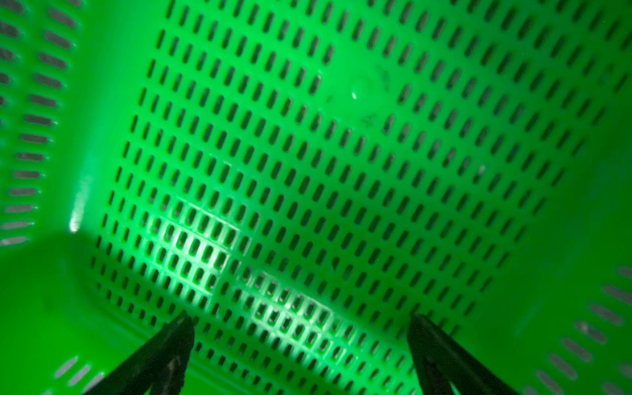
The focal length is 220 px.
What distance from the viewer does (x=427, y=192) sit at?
0.101 metres

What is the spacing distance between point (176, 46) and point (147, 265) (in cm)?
10.3

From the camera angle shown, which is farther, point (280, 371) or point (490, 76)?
point (280, 371)

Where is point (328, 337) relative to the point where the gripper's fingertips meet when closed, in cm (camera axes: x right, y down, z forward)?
(1.1, 1.6, 1.9)

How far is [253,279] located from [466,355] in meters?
0.089

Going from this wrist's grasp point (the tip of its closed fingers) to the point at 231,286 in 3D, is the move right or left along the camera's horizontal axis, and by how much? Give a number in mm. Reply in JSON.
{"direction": "left", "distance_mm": 39}

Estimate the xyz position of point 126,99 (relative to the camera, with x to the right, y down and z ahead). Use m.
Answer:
(-0.086, -0.044, 0.106)

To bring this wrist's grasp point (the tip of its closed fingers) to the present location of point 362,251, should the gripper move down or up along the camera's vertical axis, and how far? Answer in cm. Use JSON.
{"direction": "up", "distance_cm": 2.6}

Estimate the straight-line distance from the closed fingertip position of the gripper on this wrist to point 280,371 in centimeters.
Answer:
4.7

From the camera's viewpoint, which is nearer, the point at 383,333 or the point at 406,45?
the point at 406,45

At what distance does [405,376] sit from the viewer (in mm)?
113

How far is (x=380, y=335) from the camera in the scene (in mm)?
111

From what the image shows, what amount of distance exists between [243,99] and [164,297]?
10.7 centimetres

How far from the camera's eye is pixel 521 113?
0.298 ft

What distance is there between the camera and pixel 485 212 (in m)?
0.098

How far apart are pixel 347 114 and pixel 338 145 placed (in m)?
0.013

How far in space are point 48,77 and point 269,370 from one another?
0.557 feet

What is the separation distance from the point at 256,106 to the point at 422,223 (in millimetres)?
90

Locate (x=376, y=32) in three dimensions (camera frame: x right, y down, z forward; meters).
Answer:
(0.030, -0.064, 0.091)

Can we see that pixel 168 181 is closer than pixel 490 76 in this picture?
No

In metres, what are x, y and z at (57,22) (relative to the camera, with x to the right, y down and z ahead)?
(-0.105, -0.070, 0.093)

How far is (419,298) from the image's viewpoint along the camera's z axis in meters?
0.106

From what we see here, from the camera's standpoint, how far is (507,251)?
0.328 ft

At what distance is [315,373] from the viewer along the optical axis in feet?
0.384

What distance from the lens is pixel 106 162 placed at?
0.113 metres
